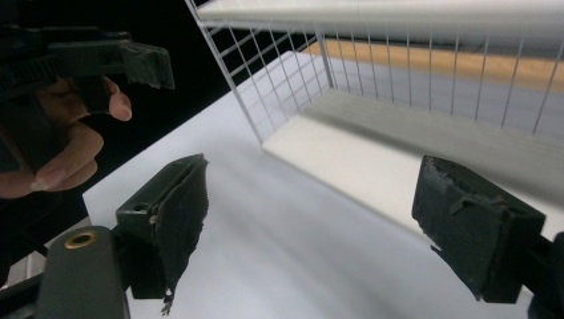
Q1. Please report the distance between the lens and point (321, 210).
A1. The image puts point (321, 210) at a depth of 31.4 cm.

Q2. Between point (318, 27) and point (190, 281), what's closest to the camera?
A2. Weighing point (318, 27) against point (190, 281) for camera distance, the nearer is point (318, 27).

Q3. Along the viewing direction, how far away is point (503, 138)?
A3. Judging by eye, point (503, 138) is 28.4 cm from the camera.

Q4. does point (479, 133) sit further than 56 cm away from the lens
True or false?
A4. false

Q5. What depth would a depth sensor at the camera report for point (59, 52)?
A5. The depth at point (59, 52) is 17.3 cm.

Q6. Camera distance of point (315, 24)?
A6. Along the camera's viewing axis, point (315, 24) is 18.4 cm out.

